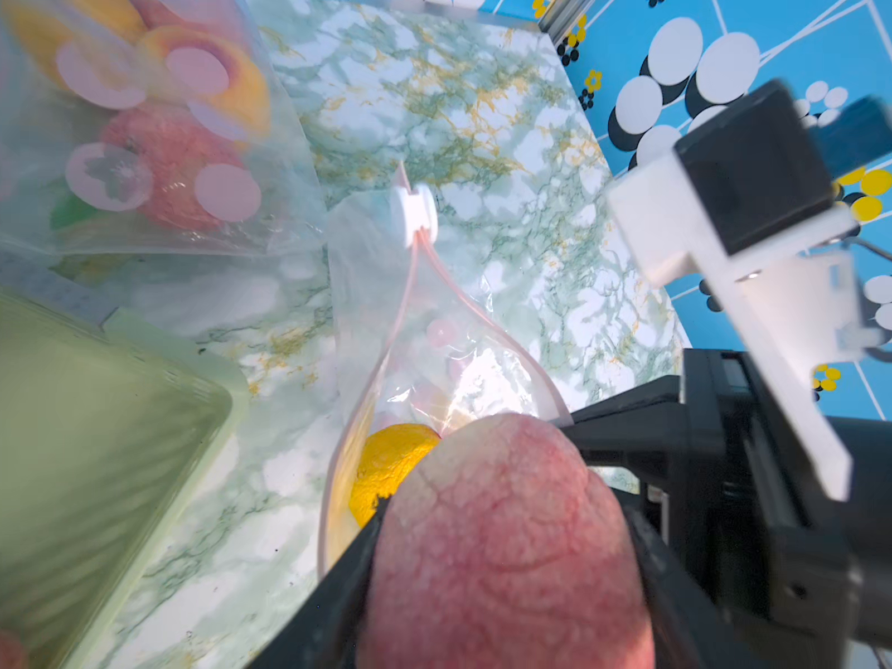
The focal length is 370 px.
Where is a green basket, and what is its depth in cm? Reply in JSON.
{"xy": [95, 414], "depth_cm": 21.3}
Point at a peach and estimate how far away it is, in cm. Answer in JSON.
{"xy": [504, 581], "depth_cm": 6.9}
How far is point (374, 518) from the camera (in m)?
0.088
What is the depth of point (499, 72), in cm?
51.9
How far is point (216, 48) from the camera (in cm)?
22.5
